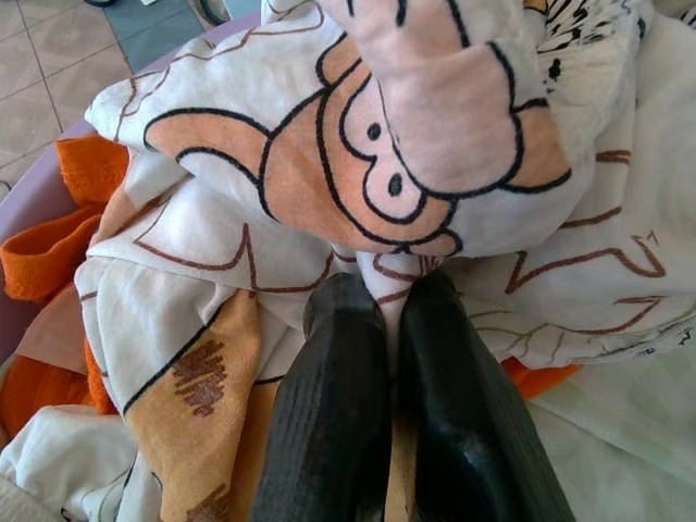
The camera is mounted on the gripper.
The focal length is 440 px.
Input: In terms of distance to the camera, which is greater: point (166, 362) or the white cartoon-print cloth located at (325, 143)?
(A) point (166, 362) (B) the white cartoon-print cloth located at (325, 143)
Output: A
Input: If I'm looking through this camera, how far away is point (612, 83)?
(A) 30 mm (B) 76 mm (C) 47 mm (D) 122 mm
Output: B
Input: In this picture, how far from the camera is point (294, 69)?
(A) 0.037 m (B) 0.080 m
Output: B
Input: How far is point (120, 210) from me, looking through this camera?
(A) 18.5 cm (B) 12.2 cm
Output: B
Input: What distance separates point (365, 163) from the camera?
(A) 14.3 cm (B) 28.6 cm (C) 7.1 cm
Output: C
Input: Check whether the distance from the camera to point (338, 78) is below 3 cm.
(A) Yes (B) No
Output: B
